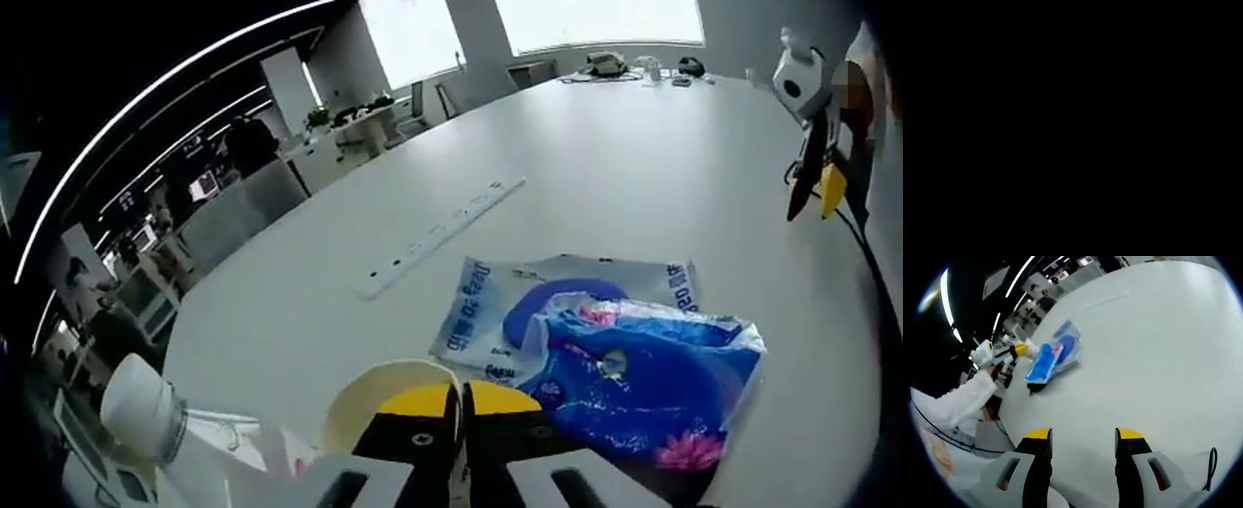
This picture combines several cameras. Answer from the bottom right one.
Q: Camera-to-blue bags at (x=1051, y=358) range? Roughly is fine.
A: 29 centimeters
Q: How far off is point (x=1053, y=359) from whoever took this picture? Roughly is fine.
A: 28 centimeters
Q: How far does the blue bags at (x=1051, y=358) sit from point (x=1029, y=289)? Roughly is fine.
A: 435 centimeters
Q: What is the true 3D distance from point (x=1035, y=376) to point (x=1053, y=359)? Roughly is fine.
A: 6 centimeters
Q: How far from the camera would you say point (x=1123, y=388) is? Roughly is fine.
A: 16 centimeters
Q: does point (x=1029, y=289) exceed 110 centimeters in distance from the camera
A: yes
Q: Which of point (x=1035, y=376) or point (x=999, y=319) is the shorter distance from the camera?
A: point (x=1035, y=376)
